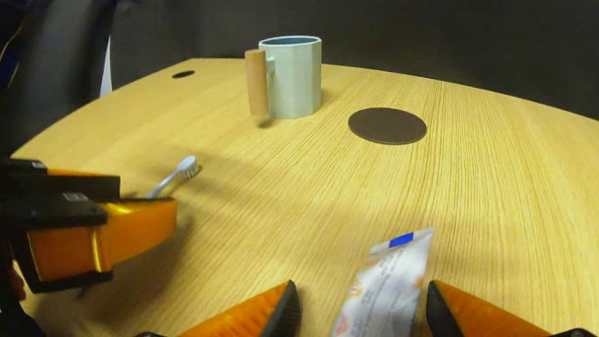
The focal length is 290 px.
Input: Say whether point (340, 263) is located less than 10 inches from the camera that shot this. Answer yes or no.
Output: Yes.
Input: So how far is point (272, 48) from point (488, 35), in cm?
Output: ~35.5 centimeters.
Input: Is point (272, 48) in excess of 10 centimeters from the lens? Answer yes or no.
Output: Yes.
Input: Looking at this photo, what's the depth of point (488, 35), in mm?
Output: ~344 millimeters.
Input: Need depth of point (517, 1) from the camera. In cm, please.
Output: ~26.8 centimeters.
